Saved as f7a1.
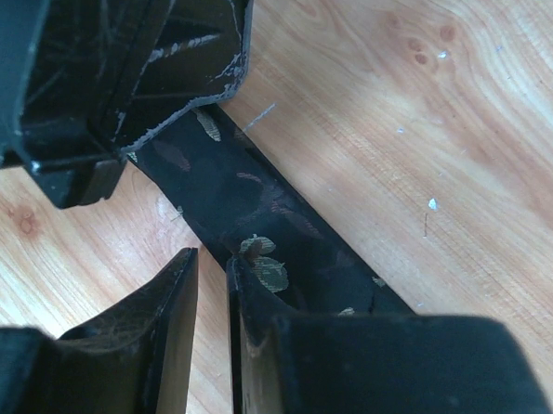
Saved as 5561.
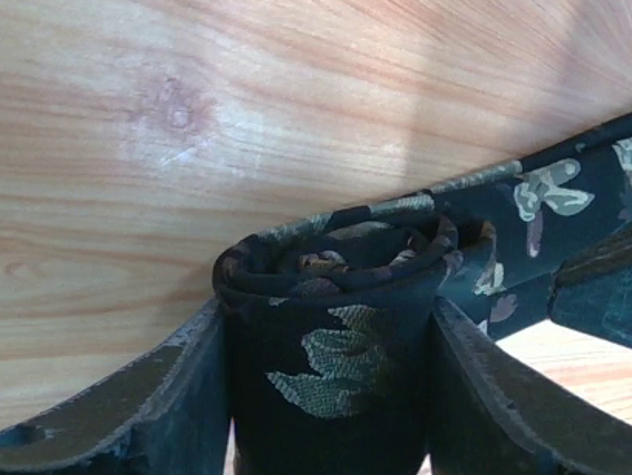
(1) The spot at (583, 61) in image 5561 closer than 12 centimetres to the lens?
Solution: nope
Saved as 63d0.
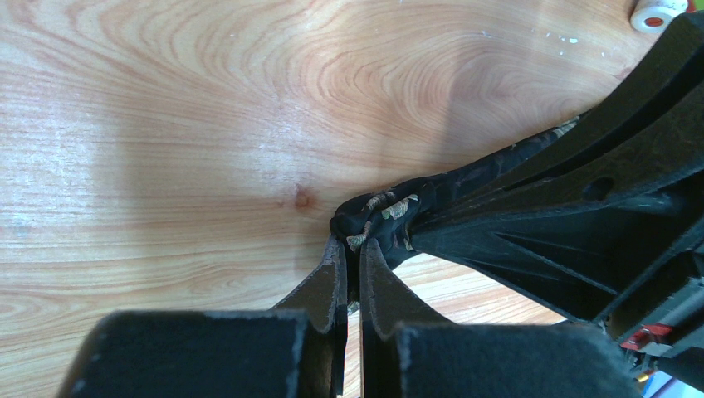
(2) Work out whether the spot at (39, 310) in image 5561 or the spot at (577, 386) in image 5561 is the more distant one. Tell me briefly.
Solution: Looks like the spot at (577, 386) in image 5561.
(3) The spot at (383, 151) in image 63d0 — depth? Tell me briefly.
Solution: Around 16.7 centimetres.
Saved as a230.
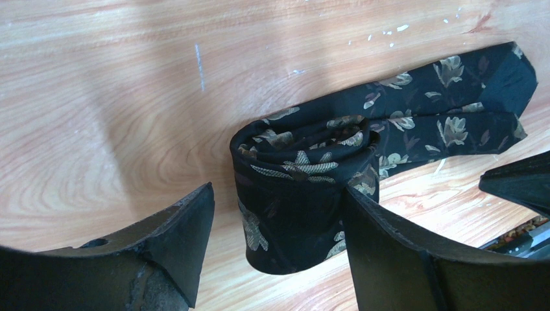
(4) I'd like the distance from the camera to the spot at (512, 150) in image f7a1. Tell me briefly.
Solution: I'd say 14.6 centimetres.
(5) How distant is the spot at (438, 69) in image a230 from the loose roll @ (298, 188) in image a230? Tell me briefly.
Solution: Straight line: 14.3 centimetres.
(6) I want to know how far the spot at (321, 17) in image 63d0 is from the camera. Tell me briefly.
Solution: 13.6 centimetres.
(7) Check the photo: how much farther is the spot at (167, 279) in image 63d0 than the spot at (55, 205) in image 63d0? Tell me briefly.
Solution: Looks like 2.3 centimetres.
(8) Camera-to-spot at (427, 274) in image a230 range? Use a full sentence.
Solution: The camera is 6.5 centimetres from the spot at (427, 274) in image a230.
